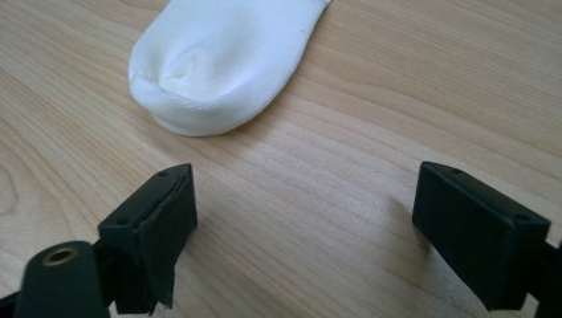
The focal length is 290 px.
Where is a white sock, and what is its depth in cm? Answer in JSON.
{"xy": [219, 48], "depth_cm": 13.6}
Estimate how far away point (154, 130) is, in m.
0.12
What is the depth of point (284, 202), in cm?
10.6
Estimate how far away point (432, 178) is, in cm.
7.9
